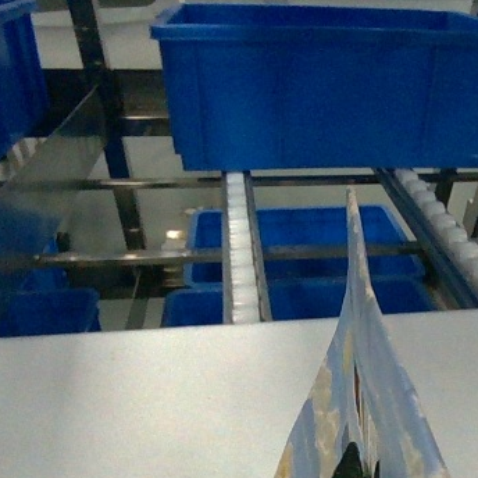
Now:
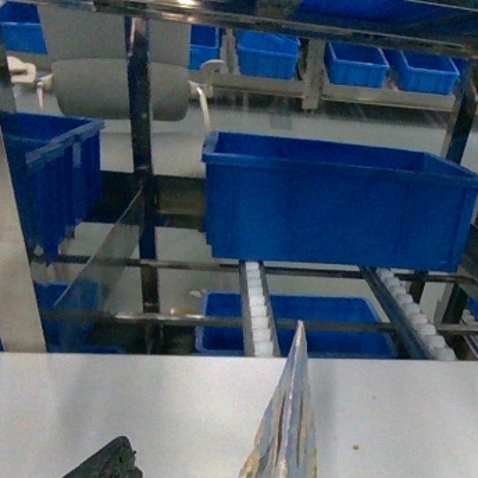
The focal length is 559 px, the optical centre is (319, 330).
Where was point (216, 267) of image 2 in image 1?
[196, 182]
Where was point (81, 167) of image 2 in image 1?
[8, 62]
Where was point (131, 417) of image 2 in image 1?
[21, 446]
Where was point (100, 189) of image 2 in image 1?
[46, 93]
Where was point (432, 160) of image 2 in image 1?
[461, 20]
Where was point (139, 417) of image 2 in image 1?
[35, 445]
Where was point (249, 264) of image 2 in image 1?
[231, 176]
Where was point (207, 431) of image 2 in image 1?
[142, 462]
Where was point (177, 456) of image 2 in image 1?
out of view
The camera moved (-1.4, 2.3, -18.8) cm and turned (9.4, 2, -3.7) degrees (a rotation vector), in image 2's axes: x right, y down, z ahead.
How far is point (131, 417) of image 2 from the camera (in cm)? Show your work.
Match in image 1: (21, 446)
Lens distortion: small
Without the rotation = (21, 446) rotated by (-9.4, -2, 3.7) degrees = (-30, 527)
Shift in x = -30 − 131 = -161 px
Pixels from centre = -30 − 319 = -349 px
Depth = (focal length × move right − pixels from centre × move ahead) / shift = (559 × (-1.4) − (-349) × (-18.8)) / (-161) = (-782.6 − 6561.2) / (-161) = -7343.8 / (-161) = 45.6 cm
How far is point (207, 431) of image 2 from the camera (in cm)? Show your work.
Match in image 1: (142, 462)
Lens distortion: small
Without the rotation = (142, 462) rotated by (-9.4, -2, 3.7) degrees = (98, 552)
Shift in y = 552 − 431 = 121 px
Pixels from centre = 552 − 330 = 222 px
Depth = (focal length × move down − pixels from centre × move ahead) / shift = (559 × 2.3 − 222 × (-18.8)) / 121 = (1285.7 − (-4173.6)) / 121 = 5459.3 / 121 = 45.1 cm
